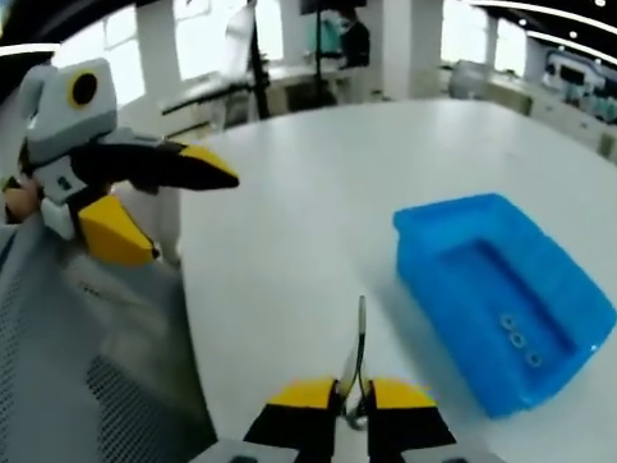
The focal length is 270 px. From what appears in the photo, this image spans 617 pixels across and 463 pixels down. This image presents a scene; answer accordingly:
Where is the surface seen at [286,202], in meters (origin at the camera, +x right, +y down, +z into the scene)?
(-0.027, -0.035, 0.334)

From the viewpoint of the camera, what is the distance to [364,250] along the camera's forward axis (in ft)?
0.828

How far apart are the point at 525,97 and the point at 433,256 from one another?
3.045 metres

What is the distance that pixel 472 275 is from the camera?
20.6 centimetres

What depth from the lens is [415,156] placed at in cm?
41.3

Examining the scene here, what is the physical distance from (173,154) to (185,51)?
419.0 centimetres

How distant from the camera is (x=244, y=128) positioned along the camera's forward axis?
2.128 feet

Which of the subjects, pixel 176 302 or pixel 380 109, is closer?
pixel 176 302

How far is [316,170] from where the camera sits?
394 mm

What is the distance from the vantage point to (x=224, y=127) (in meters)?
1.922

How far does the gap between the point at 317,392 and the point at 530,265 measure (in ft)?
0.701

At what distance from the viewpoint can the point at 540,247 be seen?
0.165 m

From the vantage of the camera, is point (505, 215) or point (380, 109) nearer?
point (505, 215)

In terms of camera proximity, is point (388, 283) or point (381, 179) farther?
point (381, 179)

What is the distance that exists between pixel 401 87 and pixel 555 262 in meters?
4.107

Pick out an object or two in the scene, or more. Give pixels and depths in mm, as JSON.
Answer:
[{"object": "blue container", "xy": [507, 296], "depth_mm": 180}]

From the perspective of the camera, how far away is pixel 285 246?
0.269 m

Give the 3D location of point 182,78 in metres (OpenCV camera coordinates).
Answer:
(-1.935, -2.226, 3.223)
